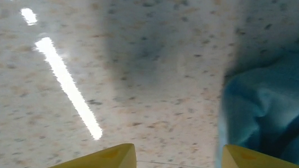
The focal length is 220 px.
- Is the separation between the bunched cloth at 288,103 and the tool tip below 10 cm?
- yes
